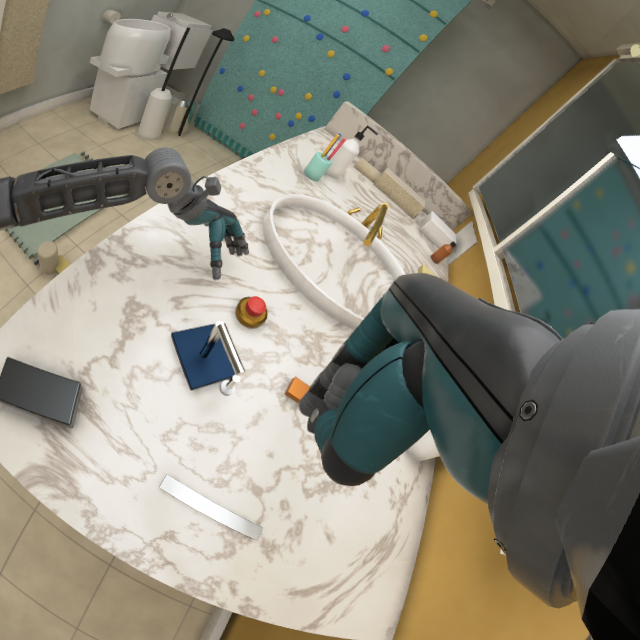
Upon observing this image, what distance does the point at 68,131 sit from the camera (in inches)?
60.76

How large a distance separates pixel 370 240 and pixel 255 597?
806 mm

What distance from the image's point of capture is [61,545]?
0.67 meters

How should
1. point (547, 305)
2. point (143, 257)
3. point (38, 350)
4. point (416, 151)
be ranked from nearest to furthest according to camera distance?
point (38, 350) → point (143, 257) → point (547, 305) → point (416, 151)

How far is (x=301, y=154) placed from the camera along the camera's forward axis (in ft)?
3.85

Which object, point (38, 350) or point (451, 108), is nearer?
point (38, 350)

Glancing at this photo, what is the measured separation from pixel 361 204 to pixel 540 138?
3.261ft

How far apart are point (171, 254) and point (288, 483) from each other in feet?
1.68

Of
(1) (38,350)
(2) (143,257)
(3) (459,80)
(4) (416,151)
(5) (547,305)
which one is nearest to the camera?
(1) (38,350)

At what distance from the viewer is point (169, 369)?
1.615 feet

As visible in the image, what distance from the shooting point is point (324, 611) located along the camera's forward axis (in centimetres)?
39.1

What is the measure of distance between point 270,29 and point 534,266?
243.6cm

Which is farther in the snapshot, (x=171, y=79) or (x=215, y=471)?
(x=171, y=79)

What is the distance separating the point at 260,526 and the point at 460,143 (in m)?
2.72

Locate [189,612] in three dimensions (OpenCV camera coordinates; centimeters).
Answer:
(-52.5, 117.7, 79.2)

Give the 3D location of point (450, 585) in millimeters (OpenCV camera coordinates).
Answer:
(257, 524, 424)

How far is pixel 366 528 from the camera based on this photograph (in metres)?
0.53

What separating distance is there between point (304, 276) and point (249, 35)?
7.787ft

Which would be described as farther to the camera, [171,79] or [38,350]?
[171,79]

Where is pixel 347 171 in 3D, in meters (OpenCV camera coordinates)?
(0.126, -0.683, 1.331)

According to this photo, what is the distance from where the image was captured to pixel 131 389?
0.44 m

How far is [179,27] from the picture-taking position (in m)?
1.50

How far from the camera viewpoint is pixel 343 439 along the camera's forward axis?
0.10m
